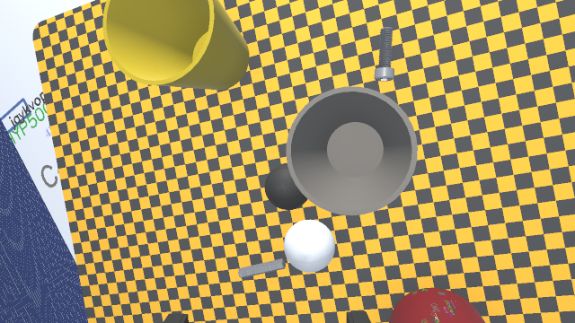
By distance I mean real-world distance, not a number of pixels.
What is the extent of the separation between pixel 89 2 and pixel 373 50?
0.976 ft

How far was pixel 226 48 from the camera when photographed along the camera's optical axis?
9.17 inches

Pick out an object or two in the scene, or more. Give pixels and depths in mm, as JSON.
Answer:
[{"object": "cup", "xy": [351, 151], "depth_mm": 273}, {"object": "ball", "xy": [283, 188], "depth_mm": 252}, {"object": "bolt", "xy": [384, 56], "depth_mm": 256}]

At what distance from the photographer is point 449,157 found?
0.847ft

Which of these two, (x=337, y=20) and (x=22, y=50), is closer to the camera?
(x=337, y=20)

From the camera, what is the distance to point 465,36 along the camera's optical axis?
9.89 inches

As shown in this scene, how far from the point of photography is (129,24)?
237 mm

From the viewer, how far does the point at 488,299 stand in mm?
256

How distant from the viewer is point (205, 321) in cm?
32.0

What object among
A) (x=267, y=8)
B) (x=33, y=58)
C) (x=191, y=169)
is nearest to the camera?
(x=267, y=8)

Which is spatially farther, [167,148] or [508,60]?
[167,148]

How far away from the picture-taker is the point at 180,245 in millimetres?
323

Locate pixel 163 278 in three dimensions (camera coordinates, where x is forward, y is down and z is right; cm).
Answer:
(32.9, 12.1, -12.8)

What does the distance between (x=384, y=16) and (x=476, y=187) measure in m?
0.16

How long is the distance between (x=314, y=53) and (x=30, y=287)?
1.92 metres

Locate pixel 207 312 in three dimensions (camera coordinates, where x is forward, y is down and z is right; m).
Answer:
(0.319, 0.151, -0.080)

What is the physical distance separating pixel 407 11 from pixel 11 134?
442 mm

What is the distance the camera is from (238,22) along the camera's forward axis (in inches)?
11.67
